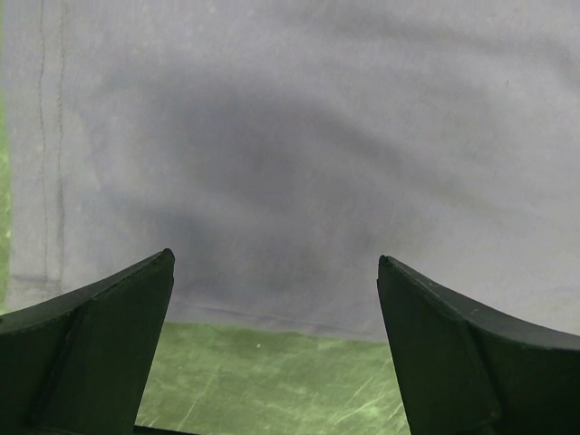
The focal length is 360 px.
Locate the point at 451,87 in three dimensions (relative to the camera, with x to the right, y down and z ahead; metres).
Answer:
(0.078, -0.064, 0.169)

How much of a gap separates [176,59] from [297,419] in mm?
234

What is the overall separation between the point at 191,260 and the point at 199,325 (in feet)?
0.139

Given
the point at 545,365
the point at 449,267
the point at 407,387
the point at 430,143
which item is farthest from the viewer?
the point at 449,267

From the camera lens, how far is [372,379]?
0.243 meters

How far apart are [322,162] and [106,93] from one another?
98mm

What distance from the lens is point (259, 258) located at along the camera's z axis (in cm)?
18.8

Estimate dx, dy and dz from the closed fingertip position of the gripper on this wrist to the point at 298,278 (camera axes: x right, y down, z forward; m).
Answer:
(0.011, 0.015, 0.048)

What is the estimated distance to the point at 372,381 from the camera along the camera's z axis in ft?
0.803

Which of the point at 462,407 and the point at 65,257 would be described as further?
the point at 65,257

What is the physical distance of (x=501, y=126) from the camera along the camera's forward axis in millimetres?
182

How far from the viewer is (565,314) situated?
0.256 metres

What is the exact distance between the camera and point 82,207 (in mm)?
159

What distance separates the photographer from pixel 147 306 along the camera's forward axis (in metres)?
0.122

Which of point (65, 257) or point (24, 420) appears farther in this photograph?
point (65, 257)

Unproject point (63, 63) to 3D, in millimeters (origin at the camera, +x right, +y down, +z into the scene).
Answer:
(-87, -60, 135)

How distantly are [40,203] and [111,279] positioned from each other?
0.076 metres

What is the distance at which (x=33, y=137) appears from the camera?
0.144 meters

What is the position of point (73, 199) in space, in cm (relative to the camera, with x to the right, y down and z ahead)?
(-9.6, -0.9, 15.7)

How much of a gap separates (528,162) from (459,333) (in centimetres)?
16.2

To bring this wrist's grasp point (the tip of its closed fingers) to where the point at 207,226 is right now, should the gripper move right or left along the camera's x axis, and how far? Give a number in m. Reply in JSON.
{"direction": "left", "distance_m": 0.034}

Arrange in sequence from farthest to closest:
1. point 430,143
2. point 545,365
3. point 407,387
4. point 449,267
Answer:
point 449,267 > point 430,143 > point 407,387 > point 545,365

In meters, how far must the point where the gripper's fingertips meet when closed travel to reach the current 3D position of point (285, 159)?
0.050

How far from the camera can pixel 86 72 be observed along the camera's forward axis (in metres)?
0.138

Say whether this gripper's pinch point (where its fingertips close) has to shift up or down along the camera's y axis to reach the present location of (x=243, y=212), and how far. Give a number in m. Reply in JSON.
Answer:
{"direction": "up", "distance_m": 0.021}

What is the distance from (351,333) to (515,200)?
125 mm

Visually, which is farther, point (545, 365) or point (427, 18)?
point (427, 18)
